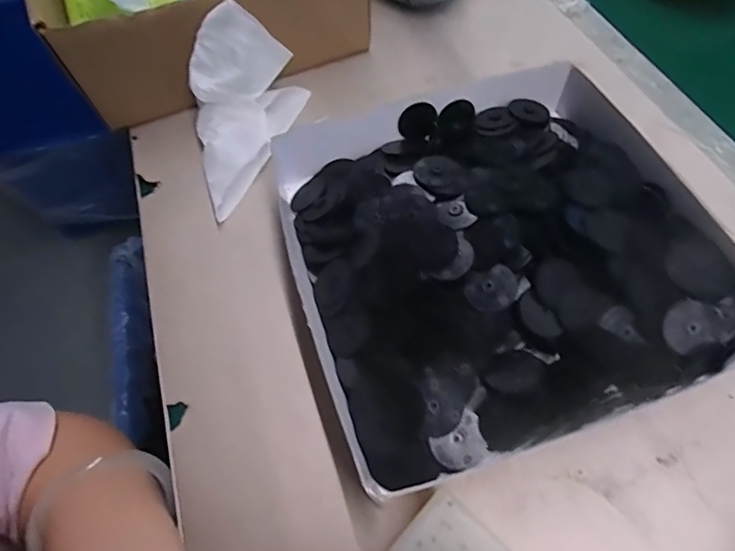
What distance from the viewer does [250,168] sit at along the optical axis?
1.042ft

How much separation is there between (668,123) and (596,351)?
0.19 meters

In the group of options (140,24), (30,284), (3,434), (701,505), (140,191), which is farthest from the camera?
(30,284)

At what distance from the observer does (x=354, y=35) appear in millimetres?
370

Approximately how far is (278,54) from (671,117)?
0.888ft

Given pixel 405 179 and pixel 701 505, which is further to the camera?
pixel 405 179

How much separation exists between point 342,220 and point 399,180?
1.63 inches

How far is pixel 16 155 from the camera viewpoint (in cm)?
113.4

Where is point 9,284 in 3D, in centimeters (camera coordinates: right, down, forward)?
(-106.1, 2.5, 151.5)

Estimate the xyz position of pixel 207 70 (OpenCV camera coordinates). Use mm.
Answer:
(-99, -129, 307)

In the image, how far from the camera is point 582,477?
223 millimetres

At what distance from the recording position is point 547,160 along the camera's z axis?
0.28 meters

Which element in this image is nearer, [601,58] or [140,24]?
[140,24]

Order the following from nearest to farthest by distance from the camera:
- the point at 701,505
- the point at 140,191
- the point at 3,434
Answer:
the point at 701,505 < the point at 3,434 < the point at 140,191

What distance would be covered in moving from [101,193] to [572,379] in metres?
1.26

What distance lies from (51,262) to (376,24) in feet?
4.59

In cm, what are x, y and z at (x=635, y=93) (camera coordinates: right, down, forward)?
(19.2, -13.0, 33.4)

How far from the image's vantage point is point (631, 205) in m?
0.26

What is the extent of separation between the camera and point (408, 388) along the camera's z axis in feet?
0.76

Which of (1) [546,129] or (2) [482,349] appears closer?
(2) [482,349]

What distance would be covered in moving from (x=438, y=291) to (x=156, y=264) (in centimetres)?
17.4

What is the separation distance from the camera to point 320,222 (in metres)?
0.29

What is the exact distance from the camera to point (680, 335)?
0.23 m
